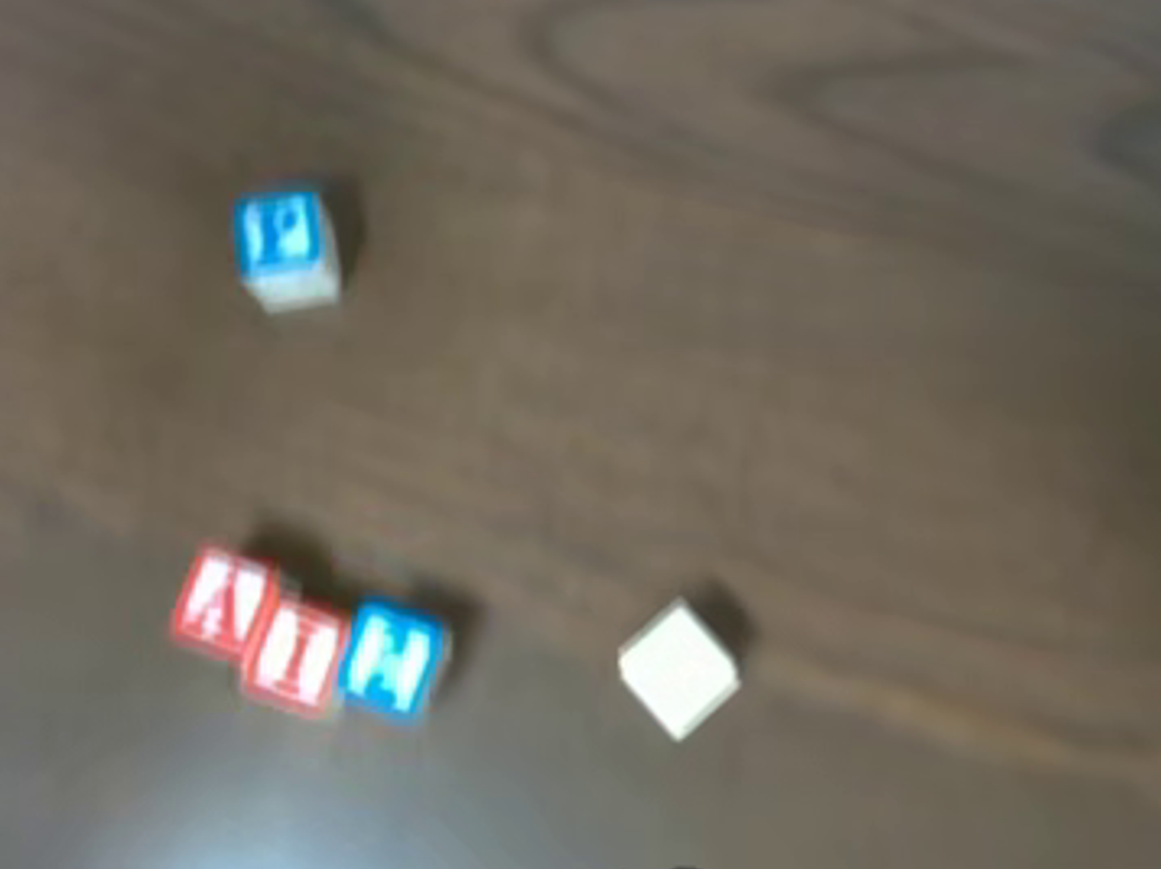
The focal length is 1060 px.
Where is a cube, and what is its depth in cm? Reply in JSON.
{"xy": [678, 662], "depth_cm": 36.3}
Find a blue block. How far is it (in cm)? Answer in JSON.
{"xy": [278, 222], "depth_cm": 38.2}
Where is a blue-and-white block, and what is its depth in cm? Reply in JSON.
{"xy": [395, 662], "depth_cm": 35.9}
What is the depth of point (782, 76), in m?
0.430
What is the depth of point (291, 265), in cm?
37.9
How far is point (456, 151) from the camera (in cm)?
42.2
